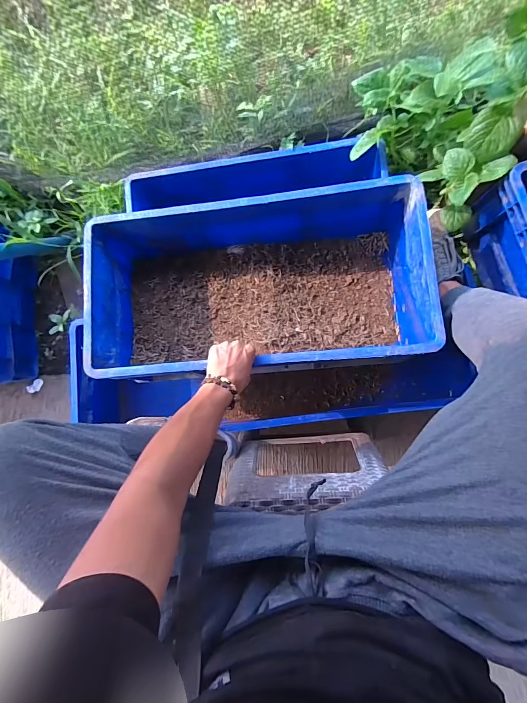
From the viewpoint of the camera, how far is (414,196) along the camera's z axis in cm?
61.7

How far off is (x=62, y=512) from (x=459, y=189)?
2.682ft

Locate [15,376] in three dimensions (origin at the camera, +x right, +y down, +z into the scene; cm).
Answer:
(-72.3, 7.4, 96.3)

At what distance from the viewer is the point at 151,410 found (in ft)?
3.407

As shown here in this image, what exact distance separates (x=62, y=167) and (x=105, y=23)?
0.554 metres

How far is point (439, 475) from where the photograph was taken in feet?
1.204

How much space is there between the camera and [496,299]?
52.7cm

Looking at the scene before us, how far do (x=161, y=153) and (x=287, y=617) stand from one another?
1.106 metres

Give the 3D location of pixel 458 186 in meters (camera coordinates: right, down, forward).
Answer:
(0.388, -0.328, 0.659)

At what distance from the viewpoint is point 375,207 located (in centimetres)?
77.0

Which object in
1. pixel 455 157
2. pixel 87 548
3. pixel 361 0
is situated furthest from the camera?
pixel 361 0

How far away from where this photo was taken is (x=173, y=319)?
80.4 cm

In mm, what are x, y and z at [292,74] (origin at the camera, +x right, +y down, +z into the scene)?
(73, -689, 822)

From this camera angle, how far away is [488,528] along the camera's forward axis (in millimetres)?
328

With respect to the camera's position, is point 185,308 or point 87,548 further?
point 185,308

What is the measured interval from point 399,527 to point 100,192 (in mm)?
1051

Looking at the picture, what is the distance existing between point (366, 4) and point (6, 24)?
120.7 cm

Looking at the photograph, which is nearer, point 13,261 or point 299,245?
point 299,245

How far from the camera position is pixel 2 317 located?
928mm

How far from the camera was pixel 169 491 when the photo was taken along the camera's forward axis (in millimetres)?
317

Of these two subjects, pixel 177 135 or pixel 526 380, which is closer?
pixel 526 380

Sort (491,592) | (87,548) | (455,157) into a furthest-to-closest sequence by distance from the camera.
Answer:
1. (455,157)
2. (491,592)
3. (87,548)

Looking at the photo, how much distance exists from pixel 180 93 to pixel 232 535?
1092mm
